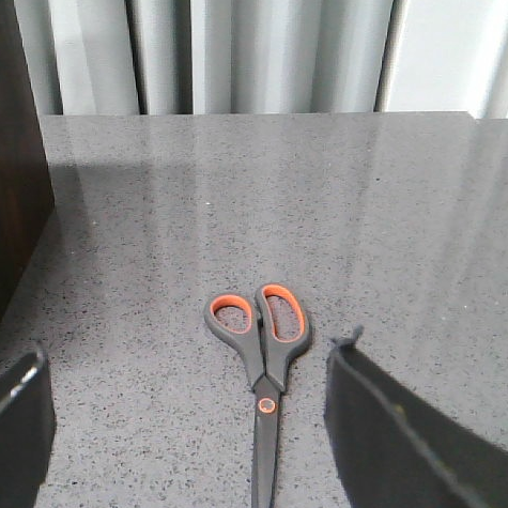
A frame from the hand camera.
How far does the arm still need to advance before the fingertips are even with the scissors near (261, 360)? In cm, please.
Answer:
20.5 cm
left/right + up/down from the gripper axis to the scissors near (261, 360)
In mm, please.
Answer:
Right by 51 mm, then down by 128 mm
